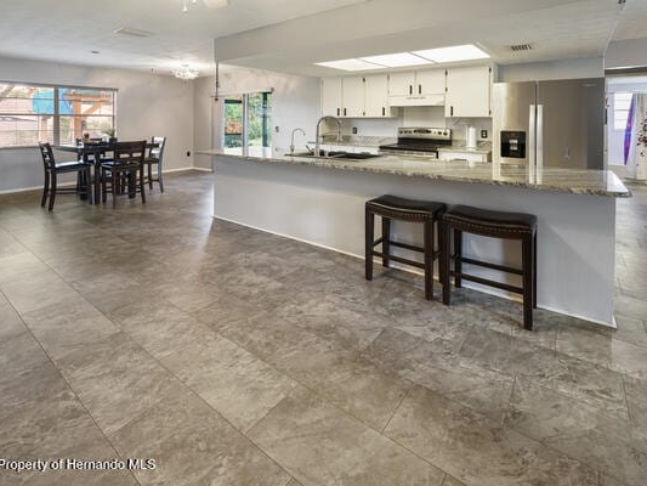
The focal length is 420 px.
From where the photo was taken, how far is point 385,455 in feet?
5.16

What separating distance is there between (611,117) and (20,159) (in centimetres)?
1253

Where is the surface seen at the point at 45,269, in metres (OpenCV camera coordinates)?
(-2.42, 0.23, 3.57)

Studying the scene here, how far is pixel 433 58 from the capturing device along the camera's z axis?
4850 mm

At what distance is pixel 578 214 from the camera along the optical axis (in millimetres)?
2720

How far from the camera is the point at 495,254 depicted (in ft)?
10.2

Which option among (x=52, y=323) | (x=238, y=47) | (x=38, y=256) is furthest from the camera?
(x=238, y=47)

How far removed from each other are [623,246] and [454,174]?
2776 mm

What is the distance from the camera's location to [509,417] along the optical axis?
5.88 feet

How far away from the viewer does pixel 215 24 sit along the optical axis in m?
4.72

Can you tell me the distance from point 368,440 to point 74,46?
7.07 metres

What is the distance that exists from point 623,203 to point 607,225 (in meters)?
4.98

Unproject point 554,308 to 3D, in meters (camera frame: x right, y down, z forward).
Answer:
(1.56, 0.44, 2.88)

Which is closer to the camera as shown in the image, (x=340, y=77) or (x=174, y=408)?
(x=174, y=408)

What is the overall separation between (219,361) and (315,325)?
67 centimetres

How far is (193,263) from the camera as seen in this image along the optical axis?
12.5ft

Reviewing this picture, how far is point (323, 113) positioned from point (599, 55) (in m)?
3.92

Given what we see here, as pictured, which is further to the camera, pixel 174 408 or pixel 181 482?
pixel 174 408

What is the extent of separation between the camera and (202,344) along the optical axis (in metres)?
2.36

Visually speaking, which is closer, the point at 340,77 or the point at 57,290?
the point at 57,290

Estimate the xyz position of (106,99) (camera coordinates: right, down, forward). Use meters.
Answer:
(-4.68, -3.10, 8.86)

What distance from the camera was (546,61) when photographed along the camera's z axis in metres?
5.07

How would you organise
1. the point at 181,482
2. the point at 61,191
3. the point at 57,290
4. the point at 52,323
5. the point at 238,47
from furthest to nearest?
the point at 61,191
the point at 238,47
the point at 57,290
the point at 52,323
the point at 181,482
